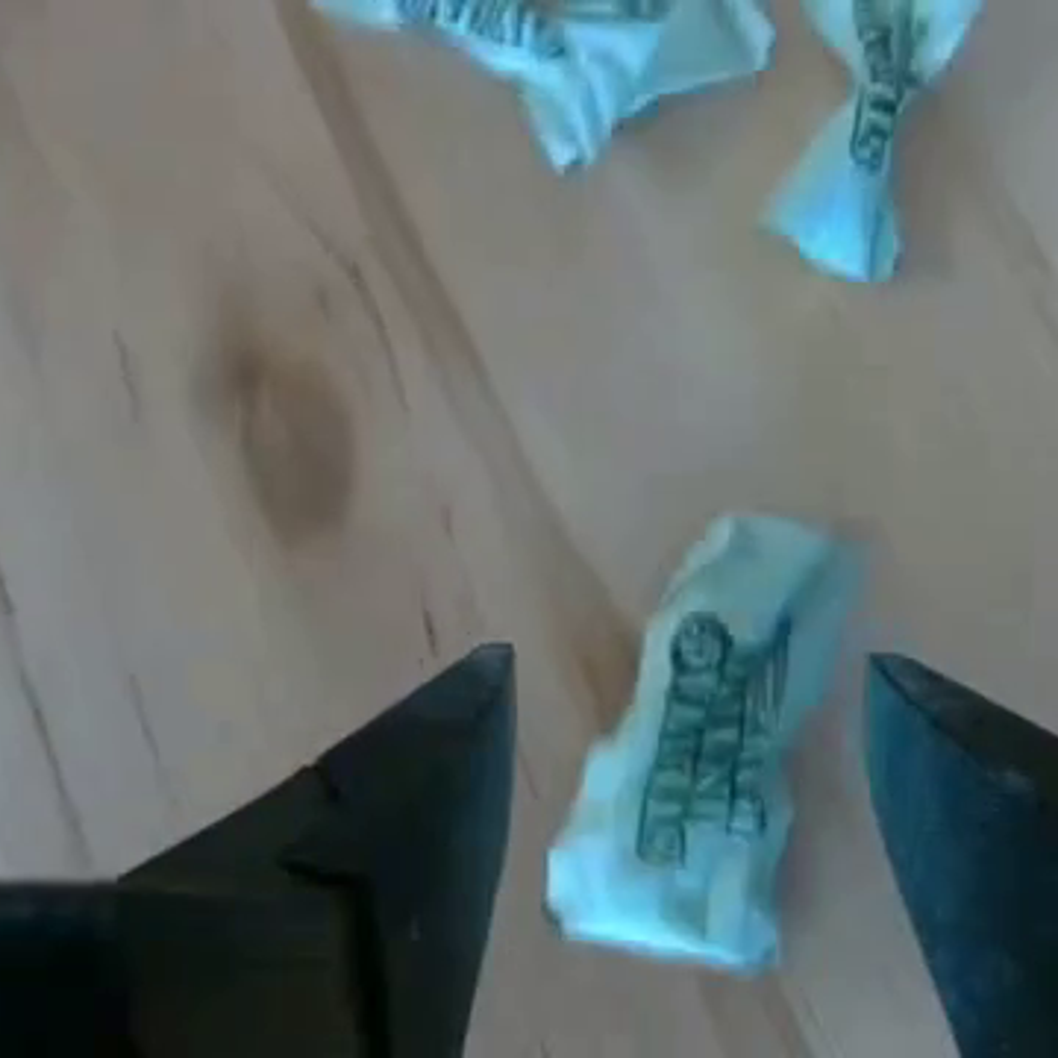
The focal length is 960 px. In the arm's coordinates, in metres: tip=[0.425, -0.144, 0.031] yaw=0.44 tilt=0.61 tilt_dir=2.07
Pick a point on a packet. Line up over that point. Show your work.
Packet: pixel (674, 839)
Where the gripper would land: (699, 718)
Gap right in the picture ≈ -0.003 m
Gap up in the picture ≈ -0.015 m
Picture right, in the arm's axes = (cos(yaw), sin(yaw)) = (cos(0.44), sin(0.44)) = (0.905, 0.426)
Picture up, in the arm's axes = (-sin(yaw), cos(yaw)) = (-0.426, 0.905)
Move = gap right · picture right + gap up · picture up = -0.003 · (0.905, 0.426) + (-0.015) · (-0.426, 0.905) = (0.004, -0.015) m
Goal = tip + move = (0.425, -0.144) + (0.004, -0.015) = (0.429, -0.159) m
Length of the move = √(0.004² + (-0.015)²) = 0.016 m
Lined up before moving (within 0.02 m)? 0.016 < 0.02, so yes
